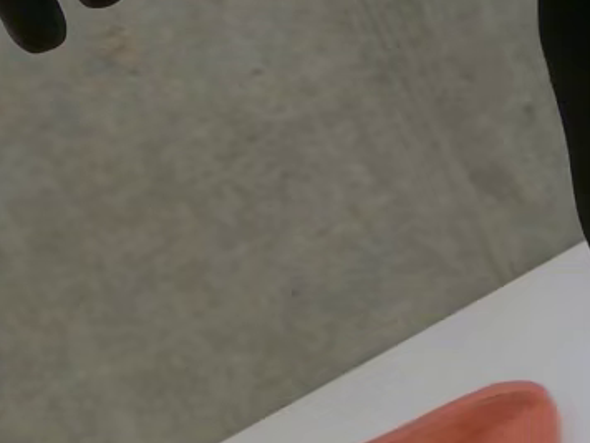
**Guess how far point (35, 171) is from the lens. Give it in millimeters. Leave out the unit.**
643

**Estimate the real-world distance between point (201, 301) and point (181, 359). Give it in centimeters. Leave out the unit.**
6.4

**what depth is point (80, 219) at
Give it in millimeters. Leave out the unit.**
652

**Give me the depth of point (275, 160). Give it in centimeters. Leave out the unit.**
66.1

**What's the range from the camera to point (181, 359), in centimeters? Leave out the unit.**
67.6

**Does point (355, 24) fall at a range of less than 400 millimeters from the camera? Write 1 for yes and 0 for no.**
0

